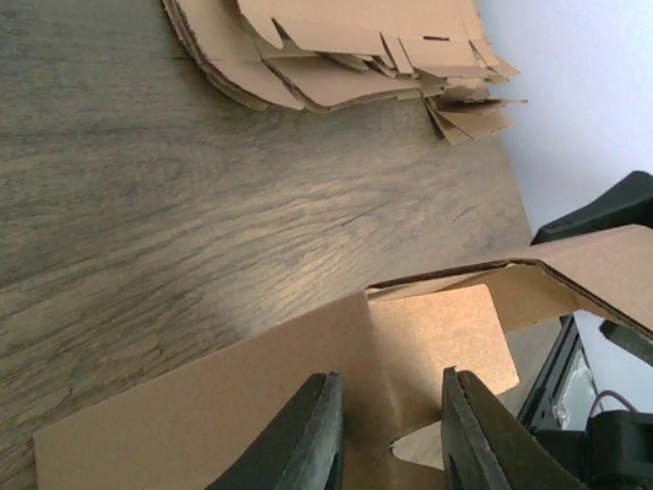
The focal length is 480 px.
horizontal and vertical end effector correction for the paper box at (142,451) (metres; use signs: + is right and up): -0.074, -0.049
TCP to the paper box at (142,451) along tool axis (metres): 0.029
